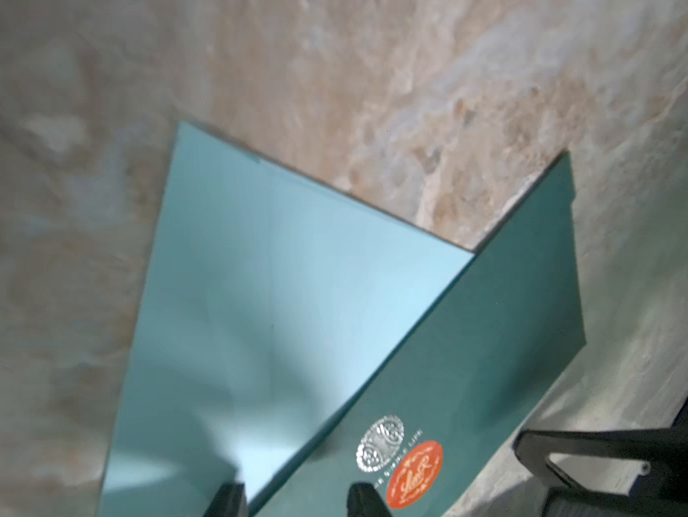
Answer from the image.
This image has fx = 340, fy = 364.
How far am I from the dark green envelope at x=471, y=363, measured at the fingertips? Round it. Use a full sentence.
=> The gap from the gripper tips to the dark green envelope at x=471, y=363 is around 9 cm.
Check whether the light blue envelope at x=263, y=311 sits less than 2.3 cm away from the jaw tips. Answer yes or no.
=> No
